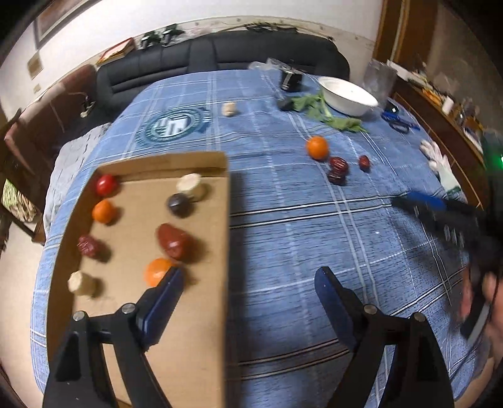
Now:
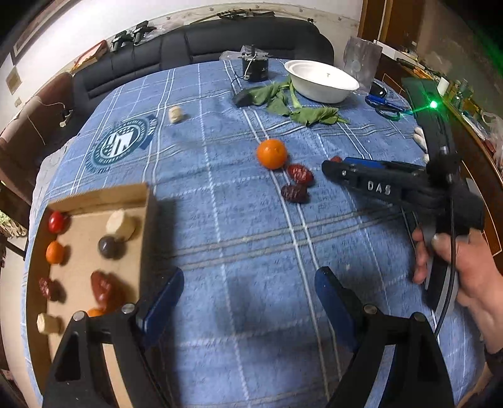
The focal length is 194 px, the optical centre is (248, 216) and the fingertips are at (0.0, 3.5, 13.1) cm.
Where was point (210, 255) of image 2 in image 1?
[276, 215]
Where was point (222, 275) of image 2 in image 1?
[287, 231]
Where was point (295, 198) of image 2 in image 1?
[337, 181]
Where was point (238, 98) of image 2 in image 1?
[283, 104]
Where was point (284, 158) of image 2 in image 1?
[327, 152]
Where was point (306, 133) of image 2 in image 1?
[339, 136]
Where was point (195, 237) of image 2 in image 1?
[261, 202]
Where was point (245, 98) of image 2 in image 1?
[288, 104]
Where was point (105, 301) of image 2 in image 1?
[180, 248]
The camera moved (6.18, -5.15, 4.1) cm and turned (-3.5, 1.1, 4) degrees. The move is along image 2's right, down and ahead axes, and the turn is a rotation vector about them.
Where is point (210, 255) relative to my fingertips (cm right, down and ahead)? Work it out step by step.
Same point in image 1: (276, 215)
Lens distortion: small
Without the rotation = (276, 215) rotated by (3.5, -1.1, -4) degrees = (272, 201)
Shift in x = 272 - 210 = 62 px
Pixels from centre = 272 - 248 = 24 px
Depth = (focal length * move right - pixels from centre * move ahead) / shift = (194 * 6.18 - 24 * 4.1) / 62 = (1198.92 - 98.4) / 62 = 1100.52 / 62 = 17.8 cm
Right of the camera: about -3.6 cm
Down from the camera: about 3.7 cm
From the fingertips = (right, down, depth) - fingertips = (-3.6, 3.7, 17.8) - (0.0, 3.5, 13.1) = (-3.6, 0.2, 4.7) cm
Is that point where the fingertips would close? no
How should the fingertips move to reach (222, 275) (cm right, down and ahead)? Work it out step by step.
Same point in image 1: (287, 231)
Lens distortion: small
Without the rotation = (287, 231) rotated by (3.5, -1.1, -4) degrees = (284, 216)
Shift in x = 284 - 222 = 62 px
Pixels from centre = 284 - 248 = 36 px
Depth = (focal length * move right - pixels from centre * move ahead) / shift = (194 * 6.18 - 36 * 4.1) / 62 = (1198.92 - 147.6) / 62 = 1051.32 / 62 = 17.0 cm
Right of the camera: about -2.3 cm
Down from the camera: about 5.4 cm
From the fingertips = (right, down, depth) - fingertips = (-2.3, 5.4, 17.0) - (0.0, 3.5, 13.1) = (-2.3, 1.9, 3.9) cm
Is that point where the fingertips would close? no
